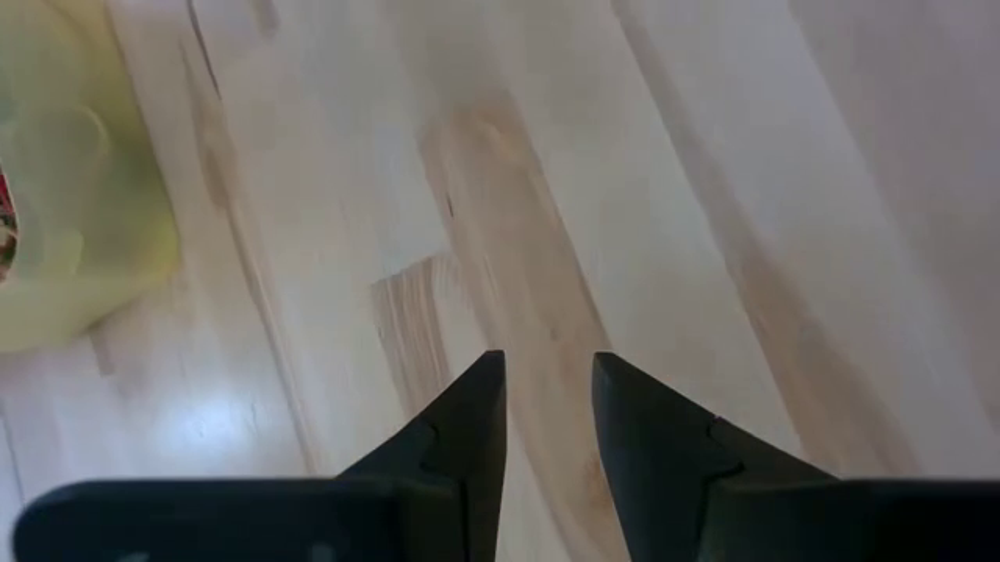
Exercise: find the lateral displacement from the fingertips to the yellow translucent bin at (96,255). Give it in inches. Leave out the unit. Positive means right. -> -7.1
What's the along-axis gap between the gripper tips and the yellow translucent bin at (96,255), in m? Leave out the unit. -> 0.102
